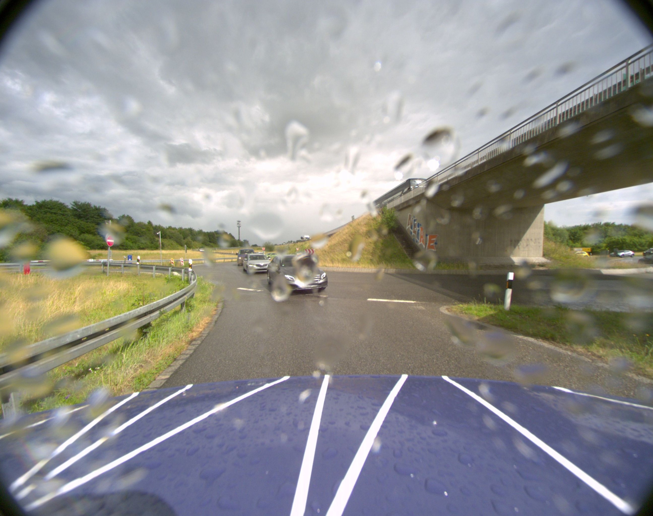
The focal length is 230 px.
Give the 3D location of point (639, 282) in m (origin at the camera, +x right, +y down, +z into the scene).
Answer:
(15.57, 1.08, 11.46)

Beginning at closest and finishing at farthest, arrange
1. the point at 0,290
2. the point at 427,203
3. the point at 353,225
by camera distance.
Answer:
1. the point at 0,290
2. the point at 427,203
3. the point at 353,225

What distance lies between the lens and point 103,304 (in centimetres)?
832

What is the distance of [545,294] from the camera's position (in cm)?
891

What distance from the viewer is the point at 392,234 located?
914 inches

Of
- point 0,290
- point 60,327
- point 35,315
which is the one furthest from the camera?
point 0,290

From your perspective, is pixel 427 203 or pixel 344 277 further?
pixel 427 203

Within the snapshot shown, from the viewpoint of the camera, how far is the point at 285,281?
28.2ft

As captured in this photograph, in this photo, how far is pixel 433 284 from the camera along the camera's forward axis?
36.5 ft

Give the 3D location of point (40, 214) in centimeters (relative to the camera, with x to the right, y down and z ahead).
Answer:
(-8888, -1415, 7091)

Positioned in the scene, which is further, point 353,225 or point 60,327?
point 353,225

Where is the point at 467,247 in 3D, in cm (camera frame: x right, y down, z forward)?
(1257, -120, 2056)

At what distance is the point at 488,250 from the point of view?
20.7 metres

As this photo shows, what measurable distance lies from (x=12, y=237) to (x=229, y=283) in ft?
138

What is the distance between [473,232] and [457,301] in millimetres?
15745

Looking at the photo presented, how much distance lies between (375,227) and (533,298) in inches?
700

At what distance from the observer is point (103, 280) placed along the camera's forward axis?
14481 millimetres

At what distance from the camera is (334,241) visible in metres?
30.4

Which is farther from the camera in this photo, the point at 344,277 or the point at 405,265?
the point at 405,265

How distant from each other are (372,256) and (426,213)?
598 cm

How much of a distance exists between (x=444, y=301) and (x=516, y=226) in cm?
1897

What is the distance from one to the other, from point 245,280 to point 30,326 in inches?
340

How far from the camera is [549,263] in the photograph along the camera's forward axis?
20.2 metres
